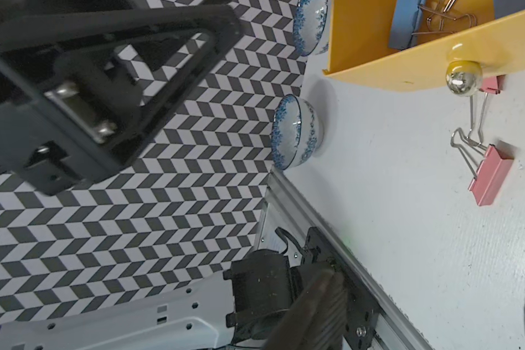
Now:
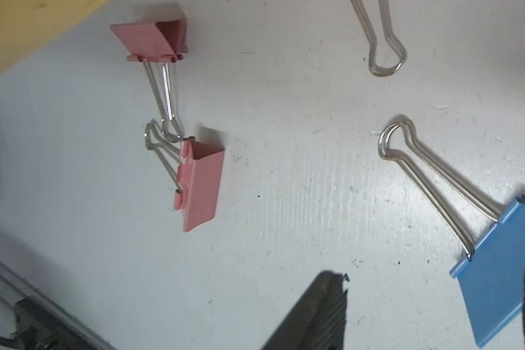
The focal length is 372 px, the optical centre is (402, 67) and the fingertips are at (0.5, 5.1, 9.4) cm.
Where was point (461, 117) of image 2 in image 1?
out of view
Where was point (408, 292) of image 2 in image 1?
out of view
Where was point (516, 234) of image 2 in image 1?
out of view
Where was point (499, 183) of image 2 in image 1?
out of view
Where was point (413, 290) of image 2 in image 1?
out of view
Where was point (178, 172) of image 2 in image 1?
[480, 165]
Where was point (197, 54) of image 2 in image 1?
[509, 92]
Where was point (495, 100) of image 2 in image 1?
out of view
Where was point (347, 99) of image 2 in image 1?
out of view
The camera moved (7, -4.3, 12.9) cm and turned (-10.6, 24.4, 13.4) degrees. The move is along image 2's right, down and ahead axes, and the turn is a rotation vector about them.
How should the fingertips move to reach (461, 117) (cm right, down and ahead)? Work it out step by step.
In image 1: out of view, so can't triangulate
Depth by eye ≈ 16.5 cm
Right of the camera = (x - centre x) * depth / focal length = (461 - 402) * 16.5 / 372 = 2.6 cm
Down from the camera = (y - centre y) * depth / focal length = (117 - 67) * 16.5 / 372 = 2.2 cm
Offset = (right, down, depth) - fingertips = (2.6, 2.2, 16.5) - (0.5, 5.1, 9.4) = (2.1, -2.9, 7.1) cm
Between the fingers? no
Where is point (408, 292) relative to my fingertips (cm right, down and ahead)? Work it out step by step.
In image 1: out of view, so can't triangulate
Depth by eye ≈ 18.7 cm
Right of the camera ≈ 0.2 cm
Down from the camera ≈ 10.6 cm
Offset = (right, down, depth) - fingertips = (0.2, 10.6, 18.7) - (0.5, 5.1, 9.4) = (-0.3, 5.5, 9.3) cm
Between the fingers? no
